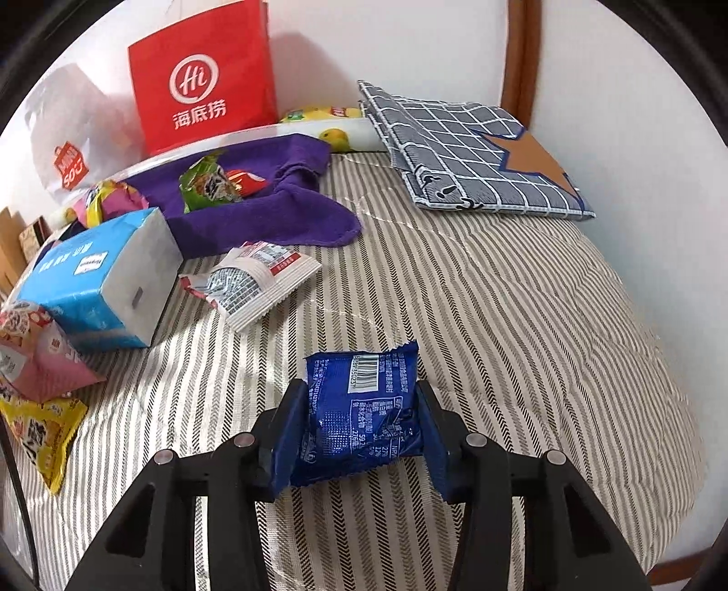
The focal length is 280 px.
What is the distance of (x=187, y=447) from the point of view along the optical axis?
102mm

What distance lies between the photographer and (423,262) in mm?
188

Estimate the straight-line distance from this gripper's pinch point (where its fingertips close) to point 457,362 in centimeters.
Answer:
5.1

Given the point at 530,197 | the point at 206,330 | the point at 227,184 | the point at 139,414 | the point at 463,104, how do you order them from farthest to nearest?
the point at 463,104
the point at 530,197
the point at 227,184
the point at 206,330
the point at 139,414

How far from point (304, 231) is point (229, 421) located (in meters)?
0.139

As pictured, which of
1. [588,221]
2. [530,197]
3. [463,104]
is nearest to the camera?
[530,197]

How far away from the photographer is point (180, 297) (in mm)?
165

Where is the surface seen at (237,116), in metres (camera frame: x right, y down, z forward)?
(-0.181, -0.298, 0.308)

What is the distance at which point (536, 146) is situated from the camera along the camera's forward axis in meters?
0.301

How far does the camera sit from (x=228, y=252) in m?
0.194

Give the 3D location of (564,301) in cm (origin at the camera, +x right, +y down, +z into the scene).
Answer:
(15.7, -1.2, 17.2)

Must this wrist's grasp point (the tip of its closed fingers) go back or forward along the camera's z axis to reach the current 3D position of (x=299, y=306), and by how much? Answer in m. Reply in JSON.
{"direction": "forward", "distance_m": 0.031}

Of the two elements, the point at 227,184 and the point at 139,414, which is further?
the point at 227,184

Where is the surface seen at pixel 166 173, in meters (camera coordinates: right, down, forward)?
(-0.273, -0.202, 0.287)

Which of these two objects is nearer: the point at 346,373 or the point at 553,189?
the point at 346,373

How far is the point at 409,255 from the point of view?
19.1 centimetres

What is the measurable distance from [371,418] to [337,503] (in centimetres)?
3.9

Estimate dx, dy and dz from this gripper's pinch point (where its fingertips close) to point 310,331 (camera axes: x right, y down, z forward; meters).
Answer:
(-0.027, -0.028, 0.020)

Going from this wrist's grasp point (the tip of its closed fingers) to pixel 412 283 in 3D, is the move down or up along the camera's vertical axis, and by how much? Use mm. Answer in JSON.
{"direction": "up", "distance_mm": 57}

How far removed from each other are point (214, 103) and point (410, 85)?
0.357 m

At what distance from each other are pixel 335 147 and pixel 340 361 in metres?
0.326

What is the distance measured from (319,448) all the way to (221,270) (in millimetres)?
121

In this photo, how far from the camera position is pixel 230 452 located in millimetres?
68

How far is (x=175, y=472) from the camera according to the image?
5.7 centimetres

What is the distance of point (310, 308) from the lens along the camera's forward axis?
0.159 m

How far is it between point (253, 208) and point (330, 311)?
0.092m

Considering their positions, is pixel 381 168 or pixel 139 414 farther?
pixel 381 168
